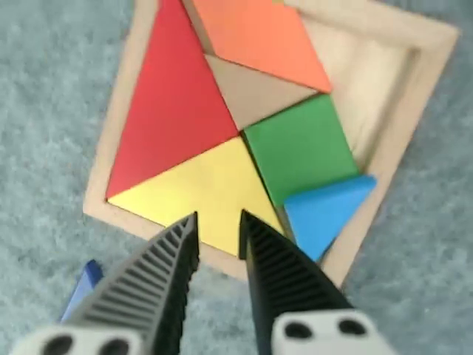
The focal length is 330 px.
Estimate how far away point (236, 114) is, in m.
0.14
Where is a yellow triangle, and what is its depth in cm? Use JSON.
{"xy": [199, 192], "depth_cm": 14.6}
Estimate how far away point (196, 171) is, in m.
0.14
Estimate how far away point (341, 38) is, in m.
0.13
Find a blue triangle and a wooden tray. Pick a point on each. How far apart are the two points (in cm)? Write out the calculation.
Blue triangle: at (325, 211), depth: about 13.6 cm
Wooden tray: at (426, 63), depth: about 12.0 cm
Gap across the image: about 6.3 cm
Depth gap = 13.6 - 12.0 = 1.6 cm
Total distance = sqrt(gap across the image^2 + depth gap^2) = sqrt(6.3^2 + 1.6^2) = 6.5 cm
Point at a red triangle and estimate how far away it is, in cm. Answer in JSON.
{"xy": [174, 111], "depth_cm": 14.2}
